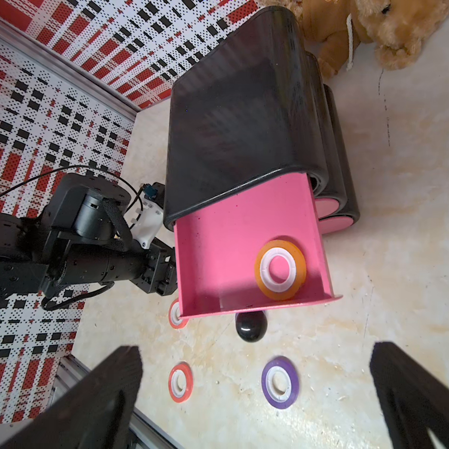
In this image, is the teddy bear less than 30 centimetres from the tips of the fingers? no
